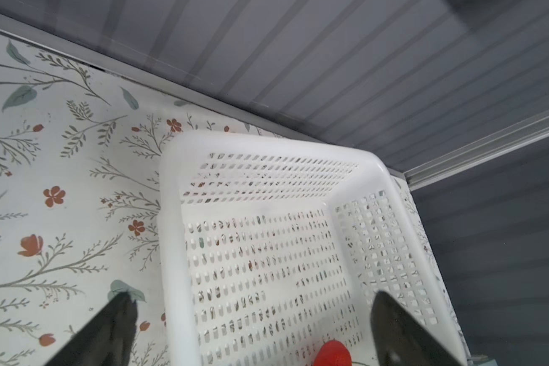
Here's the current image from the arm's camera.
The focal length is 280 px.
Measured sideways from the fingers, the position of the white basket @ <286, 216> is 5.0 centimeters to the right.
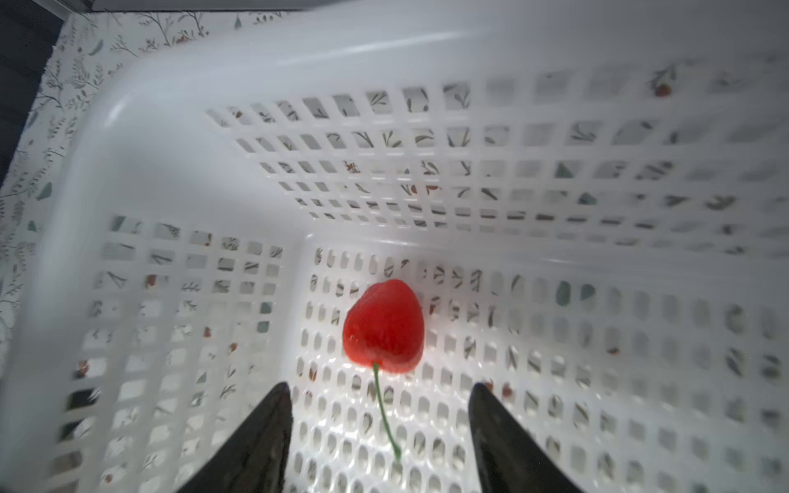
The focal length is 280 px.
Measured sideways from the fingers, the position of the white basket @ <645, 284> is 11.1 centimeters to the right.
